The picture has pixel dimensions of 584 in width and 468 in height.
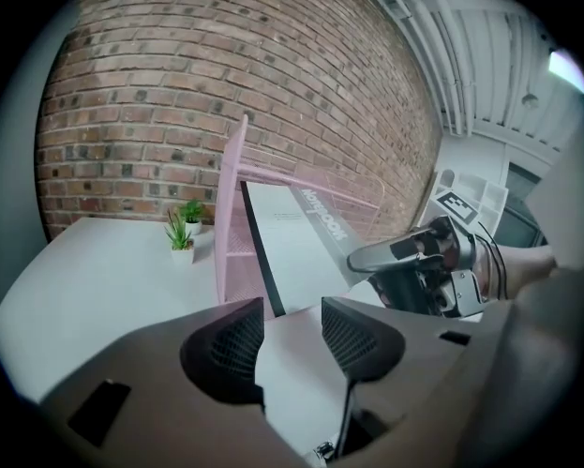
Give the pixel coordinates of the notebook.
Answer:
(299, 245)

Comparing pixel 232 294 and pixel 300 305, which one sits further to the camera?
pixel 232 294

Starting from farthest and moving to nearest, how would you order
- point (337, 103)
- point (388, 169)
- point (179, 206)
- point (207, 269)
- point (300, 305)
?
point (388, 169), point (337, 103), point (179, 206), point (207, 269), point (300, 305)

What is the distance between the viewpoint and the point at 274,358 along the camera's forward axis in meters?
0.181

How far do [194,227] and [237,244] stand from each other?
0.328 meters

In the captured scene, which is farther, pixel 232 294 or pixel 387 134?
pixel 387 134

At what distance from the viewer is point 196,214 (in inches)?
14.66

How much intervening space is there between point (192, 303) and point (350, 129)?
2.840ft

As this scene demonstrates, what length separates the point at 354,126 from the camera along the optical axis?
567 mm

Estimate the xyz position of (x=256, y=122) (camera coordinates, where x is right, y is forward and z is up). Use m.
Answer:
(-0.120, 0.391, 0.375)

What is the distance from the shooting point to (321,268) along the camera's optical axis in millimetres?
151

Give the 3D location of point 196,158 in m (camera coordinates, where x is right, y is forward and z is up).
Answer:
(-0.301, 0.362, 0.235)

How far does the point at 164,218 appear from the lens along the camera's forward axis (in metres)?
0.386

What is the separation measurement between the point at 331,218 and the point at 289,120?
46.1 cm

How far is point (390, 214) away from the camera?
1203 millimetres

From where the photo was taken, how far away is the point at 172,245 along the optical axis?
0.821 ft

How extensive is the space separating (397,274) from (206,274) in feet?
1.122

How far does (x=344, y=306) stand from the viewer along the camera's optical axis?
0.239ft
